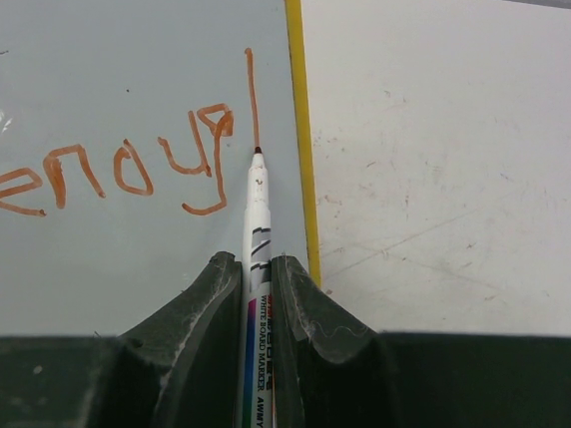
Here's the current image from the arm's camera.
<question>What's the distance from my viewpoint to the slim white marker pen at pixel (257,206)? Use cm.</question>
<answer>15.1 cm</answer>
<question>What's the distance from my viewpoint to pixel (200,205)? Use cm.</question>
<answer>17.7 cm</answer>
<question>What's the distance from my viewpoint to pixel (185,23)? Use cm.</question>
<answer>14.1 cm</answer>
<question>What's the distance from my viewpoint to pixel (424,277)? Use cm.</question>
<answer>29.6 cm</answer>
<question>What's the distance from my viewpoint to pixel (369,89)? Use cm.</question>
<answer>38.5 cm</answer>
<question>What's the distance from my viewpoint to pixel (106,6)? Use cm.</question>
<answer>13.2 cm</answer>
